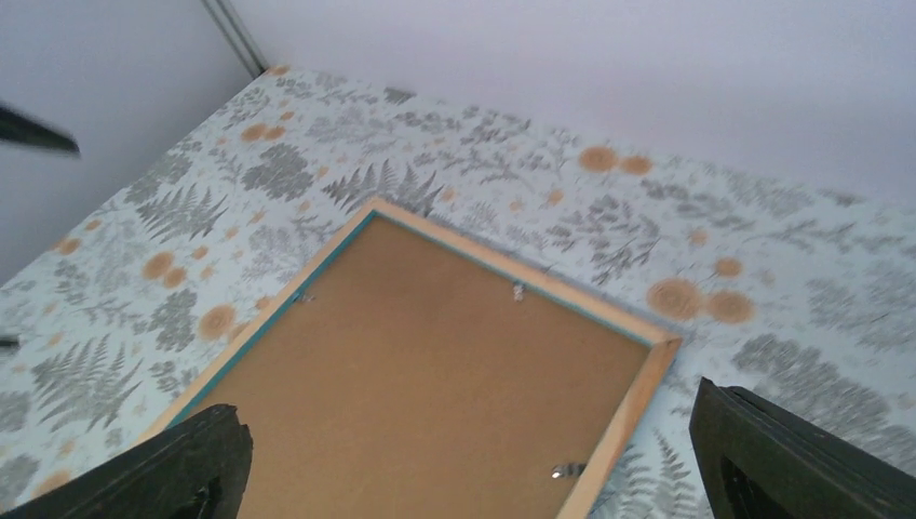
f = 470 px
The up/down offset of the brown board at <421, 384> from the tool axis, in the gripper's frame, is 18.1 centimetres down.
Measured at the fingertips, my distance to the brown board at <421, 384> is 29.5 centimetres.
